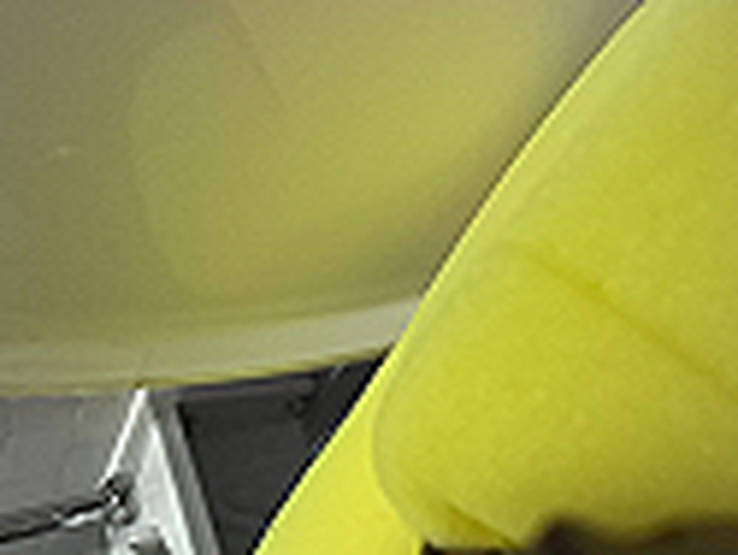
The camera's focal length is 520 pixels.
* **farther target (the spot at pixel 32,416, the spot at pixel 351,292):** the spot at pixel 32,416
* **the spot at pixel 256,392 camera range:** 80.5 cm
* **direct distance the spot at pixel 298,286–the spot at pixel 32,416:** 64.6 cm
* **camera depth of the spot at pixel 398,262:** 19.7 cm
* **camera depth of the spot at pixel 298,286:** 19.3 cm
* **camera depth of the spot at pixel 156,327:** 18.7 cm
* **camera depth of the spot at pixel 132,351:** 18.3 cm
